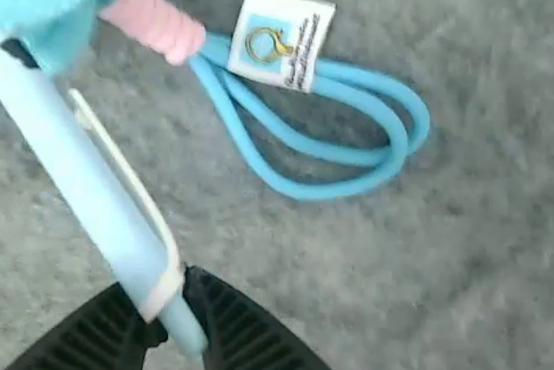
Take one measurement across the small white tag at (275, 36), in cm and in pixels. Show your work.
Physical span ≈ 2.9 cm
Edges: (237, 25), (319, 50)
Span in the image = sqrt((319 - 237)^2 + (50 - 25)^2) = 86 px
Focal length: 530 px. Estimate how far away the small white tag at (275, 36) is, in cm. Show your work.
Distance = focal length * physical span / span in the image = 530 * 2.9 / 86 = 17.9 cm
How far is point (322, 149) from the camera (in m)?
0.190
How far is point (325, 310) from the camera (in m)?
0.206
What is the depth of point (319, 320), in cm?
20.6
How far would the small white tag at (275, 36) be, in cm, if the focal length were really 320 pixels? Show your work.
Distance = focal length * physical span / span in the image = 320 * 2.9 / 86 = 10.8 cm
